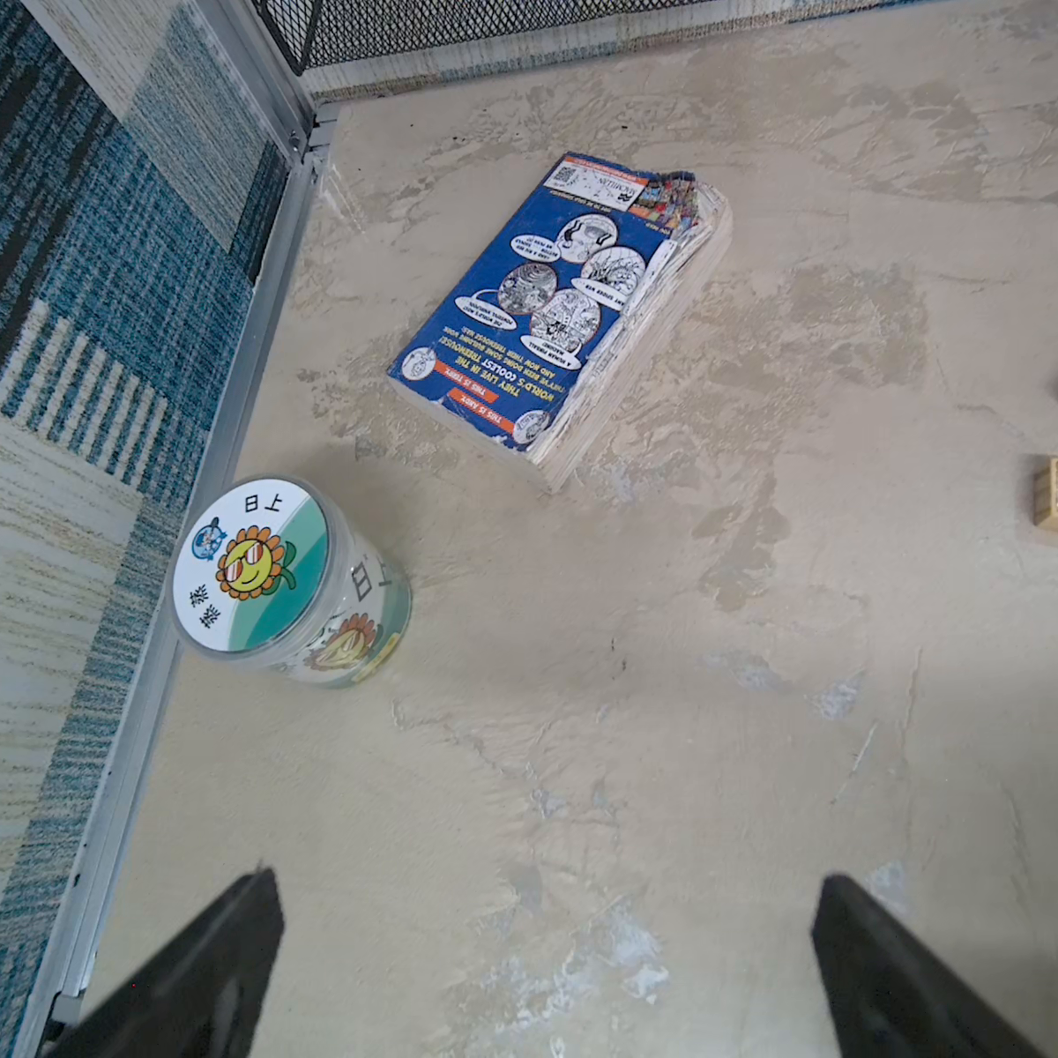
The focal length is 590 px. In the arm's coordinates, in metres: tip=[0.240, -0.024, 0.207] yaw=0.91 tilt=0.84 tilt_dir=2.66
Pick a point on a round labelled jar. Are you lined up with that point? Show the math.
Round labelled jar: at (289, 592)
Where the gripper would land if it went straight down: (625, 783)
Offset right in the picture ≈ -0.133 m
Offset up in the picture ≈ 0.074 m
Picture right, in the arm's axes = (cos(yaw), sin(yaw)) = (cos(0.91), sin(0.91)) = (0.614, 0.790)
Picture up, in the arm's axes = (-sin(yaw), cos(yaw)) = (-0.790, 0.614)
Move = offset right * picture right + offset up * picture up = -0.133 * (0.614, 0.790) + 0.074 * (-0.790, 0.614) = (-0.140, -0.060) m
New position = tip + move = (0.240, -0.024) + (-0.140, -0.060) = (0.100, -0.084) m
Length of the move = sqrt((-0.140)^2 + (-0.060)^2) = 0.152 m
Lined up (within 0.02 m)? 0.152 >= 0.02, so no
